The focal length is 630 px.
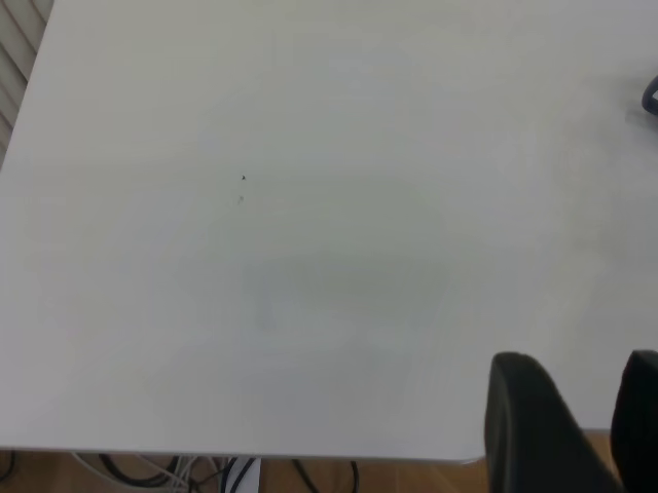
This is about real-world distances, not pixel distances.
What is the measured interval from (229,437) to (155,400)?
0.203 feet

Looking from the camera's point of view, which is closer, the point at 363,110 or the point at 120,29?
the point at 363,110

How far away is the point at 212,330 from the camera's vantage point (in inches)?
18.97

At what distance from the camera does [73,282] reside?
1.654 feet

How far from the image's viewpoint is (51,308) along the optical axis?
494 millimetres

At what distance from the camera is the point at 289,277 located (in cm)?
50.0

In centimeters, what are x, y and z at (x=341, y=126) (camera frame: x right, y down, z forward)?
(0.5, -11.5, 56.9)

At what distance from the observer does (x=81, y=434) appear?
44.8cm

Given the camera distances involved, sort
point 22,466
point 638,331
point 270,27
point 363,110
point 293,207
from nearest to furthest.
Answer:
point 638,331 < point 293,207 < point 363,110 < point 270,27 < point 22,466

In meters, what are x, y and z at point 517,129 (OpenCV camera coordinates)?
(0.161, -0.110, 0.562)

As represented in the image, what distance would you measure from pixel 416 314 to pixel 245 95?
267mm

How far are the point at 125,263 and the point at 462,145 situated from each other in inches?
11.91

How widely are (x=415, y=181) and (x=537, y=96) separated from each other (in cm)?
14.6

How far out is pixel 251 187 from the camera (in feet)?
1.778

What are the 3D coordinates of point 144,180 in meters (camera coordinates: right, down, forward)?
(-0.166, -0.064, 0.549)

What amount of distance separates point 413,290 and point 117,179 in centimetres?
27.3

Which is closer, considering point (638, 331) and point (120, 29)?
point (638, 331)

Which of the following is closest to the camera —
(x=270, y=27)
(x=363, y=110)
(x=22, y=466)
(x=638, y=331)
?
(x=638, y=331)

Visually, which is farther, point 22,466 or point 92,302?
point 22,466

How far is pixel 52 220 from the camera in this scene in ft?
1.746

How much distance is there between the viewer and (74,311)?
49.2cm

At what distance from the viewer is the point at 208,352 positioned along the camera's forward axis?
18.64 inches

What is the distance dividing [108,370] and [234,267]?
0.121m
